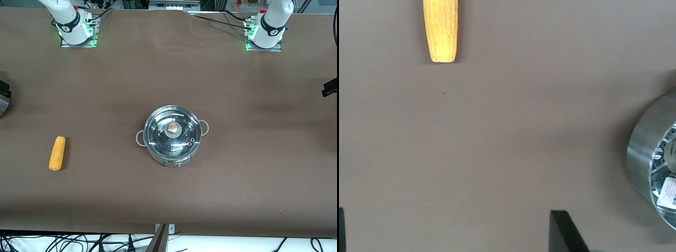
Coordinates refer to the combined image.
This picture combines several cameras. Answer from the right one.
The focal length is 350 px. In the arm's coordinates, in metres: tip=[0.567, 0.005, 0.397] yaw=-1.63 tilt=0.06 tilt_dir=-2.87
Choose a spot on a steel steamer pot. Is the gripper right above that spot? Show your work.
Steel steamer pot: at (650, 170)
Going straight down, the gripper lands at: (458, 85)
Gap right in the picture ≈ 0.282 m
Gap up in the picture ≈ -0.123 m
Picture right, in the arm's axes = (cos(yaw), sin(yaw)) = (cos(-1.63), sin(-1.63)) = (-0.059, -0.998)
Picture up, in the arm's axes = (-sin(yaw), cos(yaw)) = (0.998, -0.059)
Move = gap right × picture right + gap up × picture up = 0.282 × (-0.059, -0.998) + (-0.123) × (0.998, -0.059) = (-0.139, -0.274) m
Target = tip + move = (0.567, 0.005) + (-0.139, -0.274) = (0.428, -0.269) m
Length of the move = √((-0.139)² + (-0.274)²) = 0.307 m
Lined up (within 0.02 m)? 0.307 ≥ 0.02, so no
